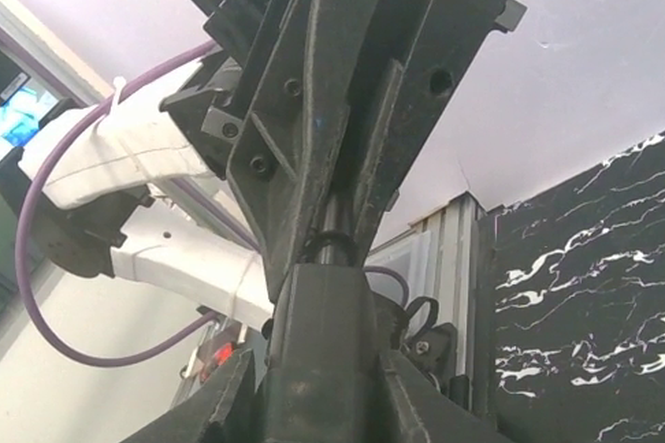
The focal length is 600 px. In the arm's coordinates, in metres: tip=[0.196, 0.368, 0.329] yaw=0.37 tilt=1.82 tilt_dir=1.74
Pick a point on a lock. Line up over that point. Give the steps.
Lock: at (319, 320)
Spot straight below the gripper: below the image
Gap right in the image ≈ 0.014 m
Gap up in the image ≈ -0.014 m (measured in the arm's xy plane; from this camera angle, the point appears above the landing spot)
Image right, in the arm's axes = (cos(yaw), sin(yaw)) = (cos(0.37), sin(0.37)) = (0.932, 0.362)
Image up, in the arm's axes = (-sin(yaw), cos(yaw)) = (-0.362, 0.932)
Move = gap right · image right + gap up · image up = 0.014 · (0.932, 0.362) + (-0.014) · (-0.362, 0.932) = (0.018, -0.008) m
Goal = tip + move = (0.196, 0.368) + (0.018, -0.008) = (0.214, 0.360) m
Length of the move = √(0.018² + (-0.008)²) = 0.01970 m
Lined up before moving (within 0.02 m)? 0.01970 < 0.02, so yes
